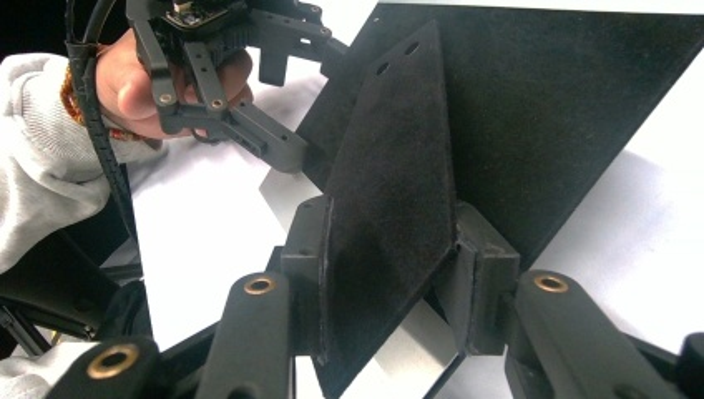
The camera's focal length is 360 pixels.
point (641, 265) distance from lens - 0.115 metres
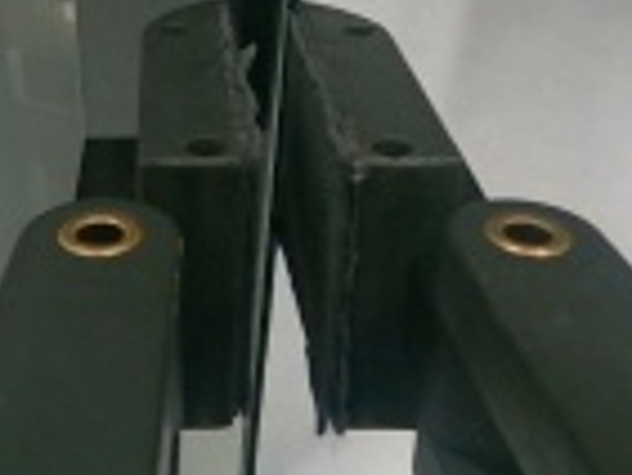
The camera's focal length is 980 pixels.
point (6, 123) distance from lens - 0.124 metres
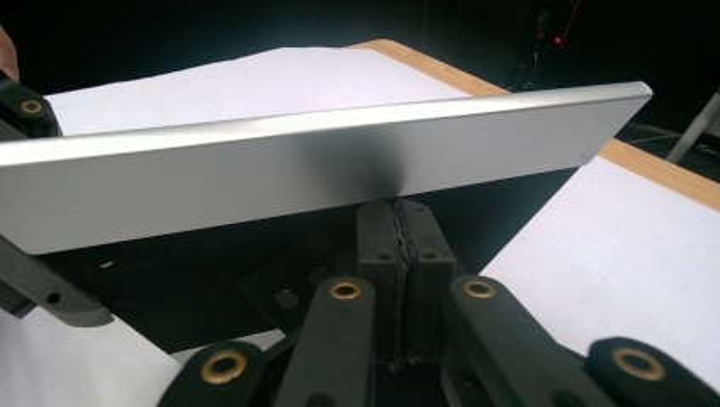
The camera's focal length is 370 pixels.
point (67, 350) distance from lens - 0.189 metres
